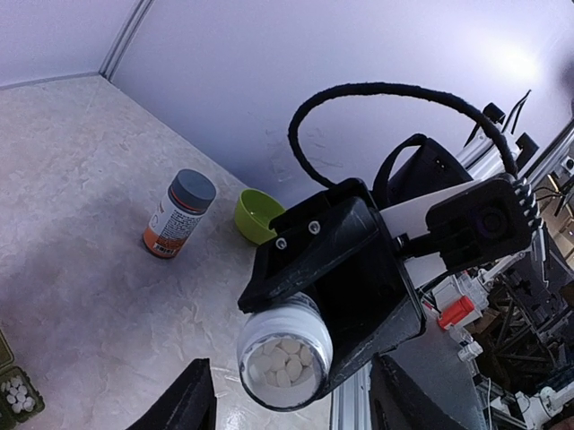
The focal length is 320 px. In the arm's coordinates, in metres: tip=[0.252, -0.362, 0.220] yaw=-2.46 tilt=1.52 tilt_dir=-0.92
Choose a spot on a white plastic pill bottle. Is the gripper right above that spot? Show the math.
White plastic pill bottle: pixel (283, 344)
Going straight down, the gripper lands at: (292, 372)
Offset right in the picture ≈ -0.013 m
Offset up in the picture ≈ -0.001 m
Picture right, in the arm's axes = (cos(yaw), sin(yaw)) = (cos(-2.46), sin(-2.46)) = (-0.777, -0.630)
Picture up, in the arm's axes = (-sin(yaw), cos(yaw)) = (0.630, -0.777)
Move = offset right × picture right + offset up × picture up = -0.013 × (-0.777, -0.630) + (-0.001) × (0.630, -0.777) = (0.009, 0.009) m
New position = tip + move = (0.252, -0.362) + (0.009, 0.009) = (0.261, -0.353) m
Length of the move = √(0.009² + 0.009²) = 0.013 m
Lined up (within 0.02 m)? 0.013 < 0.02, so yes
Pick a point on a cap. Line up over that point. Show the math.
Cap: pixel (194, 190)
Going straight down, the gripper lands at: (292, 372)
Offset right in the picture ≈ -0.055 m
Offset up in the picture ≈ 0.250 m
Picture right, in the arm's axes = (cos(yaw), sin(yaw)) = (cos(-2.46), sin(-2.46)) = (-0.777, -0.630)
Picture up, in the arm's axes = (-sin(yaw), cos(yaw)) = (0.630, -0.777)
Move = offset right × picture right + offset up × picture up = -0.055 × (-0.777, -0.630) + 0.250 × (0.630, -0.777) = (0.200, -0.160) m
New position = tip + move = (0.252, -0.362) + (0.200, -0.160) = (0.452, -0.522) m
Length of the move = √(0.200² + (-0.160)²) = 0.256 m
Lined up already (within 0.02 m)? 0.256 ≥ 0.02, so no
